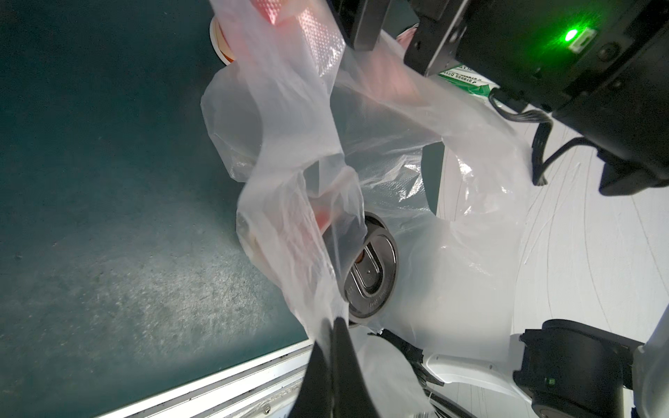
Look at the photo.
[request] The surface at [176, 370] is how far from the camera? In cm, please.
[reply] Roughly 25.2 cm from the viewpoint.
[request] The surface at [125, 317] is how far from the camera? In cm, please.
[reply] Roughly 21.7 cm from the viewpoint.
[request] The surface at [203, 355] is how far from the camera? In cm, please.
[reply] Roughly 27.0 cm from the viewpoint.
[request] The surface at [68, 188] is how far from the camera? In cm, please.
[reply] Roughly 18.5 cm from the viewpoint.
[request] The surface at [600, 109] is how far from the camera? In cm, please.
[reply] Roughly 8.7 cm from the viewpoint.
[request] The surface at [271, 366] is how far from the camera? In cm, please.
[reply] Roughly 33.5 cm from the viewpoint.
